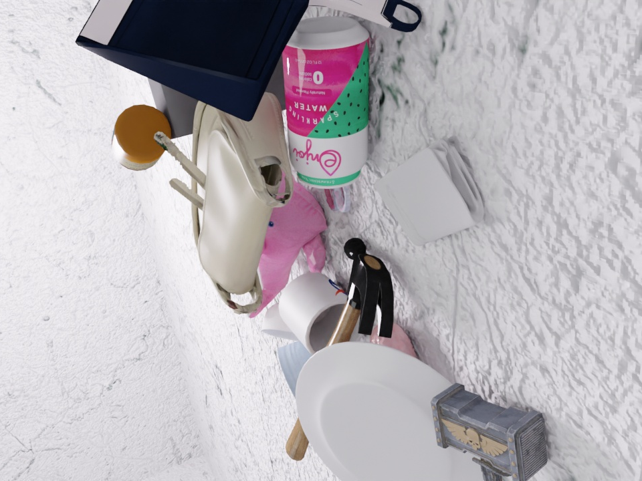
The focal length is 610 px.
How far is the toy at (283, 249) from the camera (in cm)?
90.7
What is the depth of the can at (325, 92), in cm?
65.4
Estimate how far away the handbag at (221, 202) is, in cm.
72.0
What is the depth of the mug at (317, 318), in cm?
86.0
